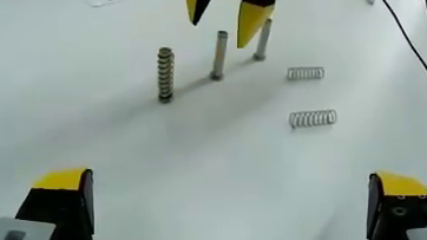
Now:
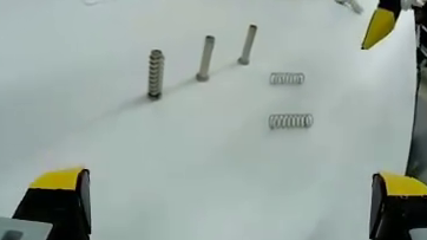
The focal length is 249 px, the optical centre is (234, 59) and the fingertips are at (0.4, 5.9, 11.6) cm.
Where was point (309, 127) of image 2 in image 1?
[333, 125]
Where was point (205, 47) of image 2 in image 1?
[218, 44]
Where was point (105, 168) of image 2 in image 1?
[112, 172]
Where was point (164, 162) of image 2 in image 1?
[177, 168]
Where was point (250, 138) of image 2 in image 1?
[266, 139]
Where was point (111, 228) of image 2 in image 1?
[116, 230]
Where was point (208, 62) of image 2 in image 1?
[222, 59]
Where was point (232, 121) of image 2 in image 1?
[250, 121]
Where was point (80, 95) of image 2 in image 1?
[86, 98]
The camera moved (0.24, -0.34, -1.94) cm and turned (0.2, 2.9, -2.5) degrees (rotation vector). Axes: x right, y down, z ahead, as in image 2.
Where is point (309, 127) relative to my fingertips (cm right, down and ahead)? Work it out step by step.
In image 1: (333, 125)
Lens distortion: too large to triangulate
Estimated depth ≈ 27.7 cm
Right of the camera ≈ 8.8 cm
Down from the camera ≈ 8.1 cm
From the fingertips = (right, down, depth) - fingertips = (8.8, 8.1, 27.7) - (0.4, 5.9, 11.6) = (8.4, 2.2, 16.1) cm
Is that point where the fingertips would close? no
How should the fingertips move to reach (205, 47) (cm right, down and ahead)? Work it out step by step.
In image 1: (218, 44)
Lens distortion: small
Without the rotation = (218, 44) rotated by (-0.2, -2.9, 2.5) degrees = (206, 44)
Shift in y = 44 - 47 = -3 px, too small to triangulate
Estimated depth ≈ 28.5 cm
Right of the camera = (x - centre x) · depth / focal length = (205 - 234) · 28.5 / 249 = -3.3 cm
Down from the camera = (y - centre y) · depth / focal length = (47 - 59) · 28.5 / 249 = -1.4 cm
From the fingertips = (right, down, depth) - fingertips = (-3.3, -1.4, 28.5) - (0.4, 5.9, 11.6) = (-3.7, -7.3, 16.9) cm
Is that point where the fingertips would close? no
